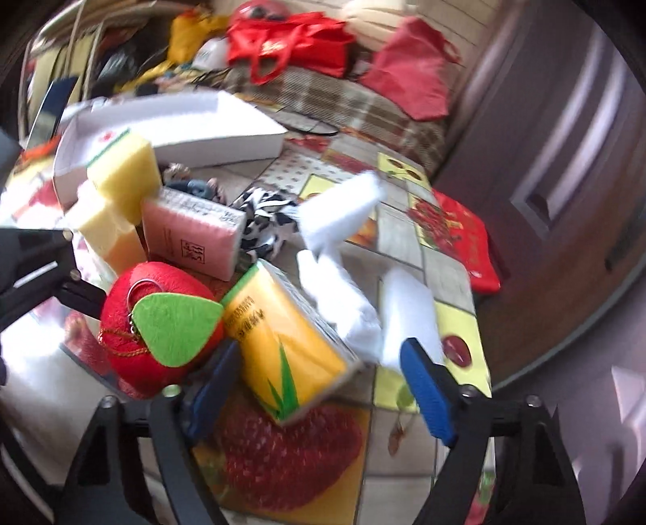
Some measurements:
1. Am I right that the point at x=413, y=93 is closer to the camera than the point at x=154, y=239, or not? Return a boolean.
false
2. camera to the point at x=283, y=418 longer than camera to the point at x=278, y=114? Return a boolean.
false
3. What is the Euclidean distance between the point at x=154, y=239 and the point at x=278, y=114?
It comes to 48.9 centimeters.
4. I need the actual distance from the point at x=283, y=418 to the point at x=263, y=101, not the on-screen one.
Looks like 69.1 centimeters.
